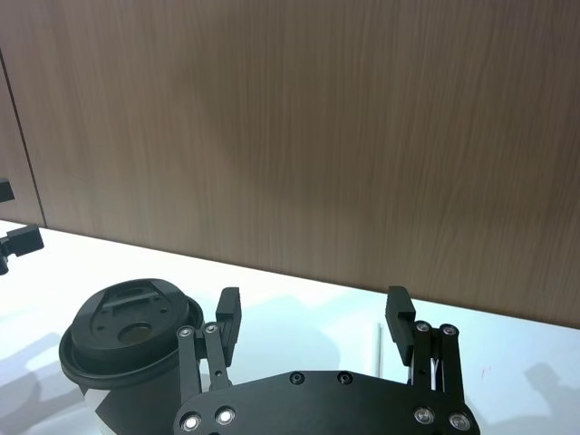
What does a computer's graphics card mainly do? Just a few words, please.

Renders images for display

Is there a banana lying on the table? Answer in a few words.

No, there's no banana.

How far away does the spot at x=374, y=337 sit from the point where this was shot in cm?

37.2

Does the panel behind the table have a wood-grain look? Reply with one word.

Yes

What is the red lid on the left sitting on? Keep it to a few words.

The lid is black, on a cup.

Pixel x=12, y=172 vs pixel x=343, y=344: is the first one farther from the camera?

Yes.

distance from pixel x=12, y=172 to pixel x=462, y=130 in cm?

69.2

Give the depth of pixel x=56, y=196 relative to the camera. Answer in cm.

58.6

